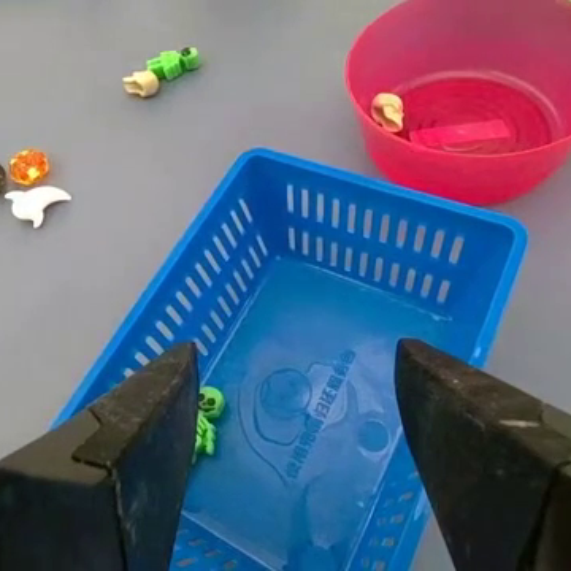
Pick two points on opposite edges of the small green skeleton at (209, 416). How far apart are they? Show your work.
Real size ≈ 2.6 cm
Edge pixels: (207, 453), (212, 387)
Apparent size = √((212 − 207)² + (453 − 387)²) = 66 px
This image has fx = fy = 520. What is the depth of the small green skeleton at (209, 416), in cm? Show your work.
Distance = focal length × real size / apparent size = 520 × 2.6 / 66 = 20.5 cm
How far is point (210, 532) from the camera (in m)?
0.19
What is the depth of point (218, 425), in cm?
21.4
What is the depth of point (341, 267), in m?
0.24
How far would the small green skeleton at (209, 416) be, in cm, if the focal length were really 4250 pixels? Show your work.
Distance = focal length × real size / apparent size = 4250 × 2.6 / 66 = 167.4 cm
